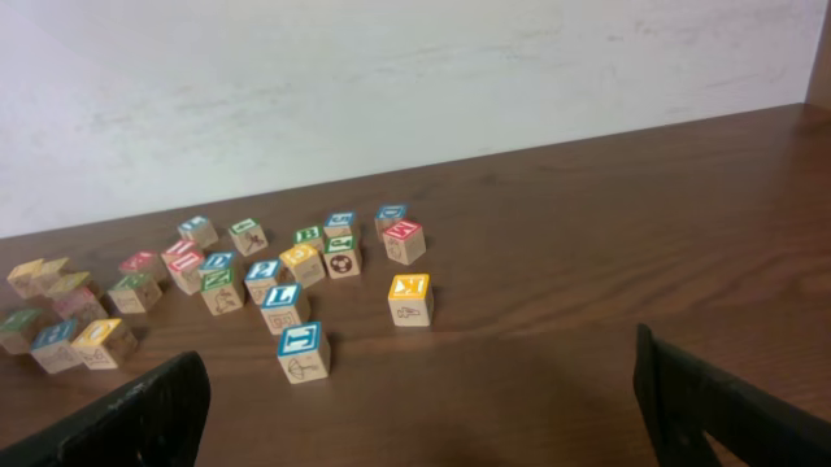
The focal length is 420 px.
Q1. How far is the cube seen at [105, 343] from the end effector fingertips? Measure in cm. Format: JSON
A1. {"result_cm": 36.6}

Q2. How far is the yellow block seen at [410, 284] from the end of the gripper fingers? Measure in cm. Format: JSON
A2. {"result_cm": 24.6}

